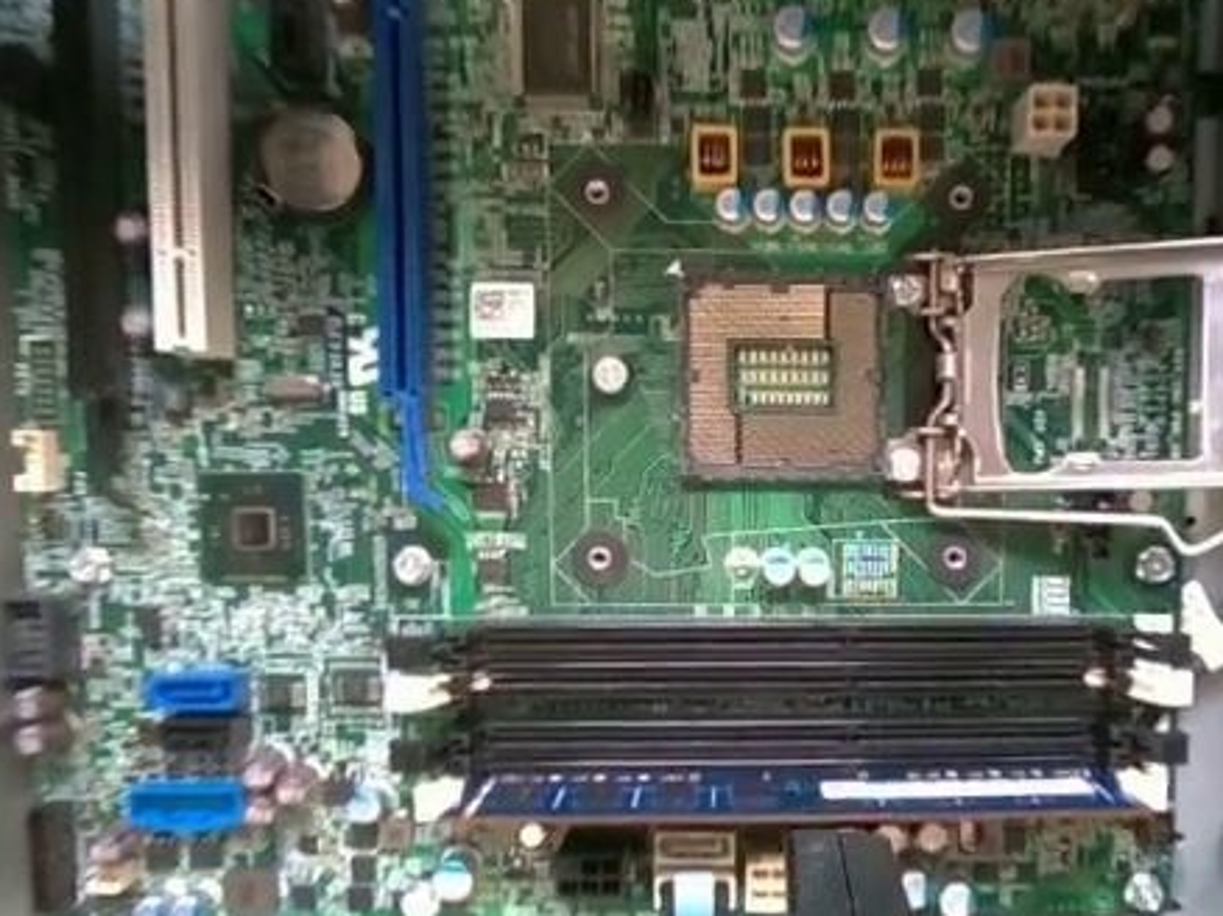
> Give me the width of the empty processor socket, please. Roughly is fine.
0.04 m
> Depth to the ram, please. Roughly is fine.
0.22 m
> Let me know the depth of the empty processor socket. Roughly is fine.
0.23 m
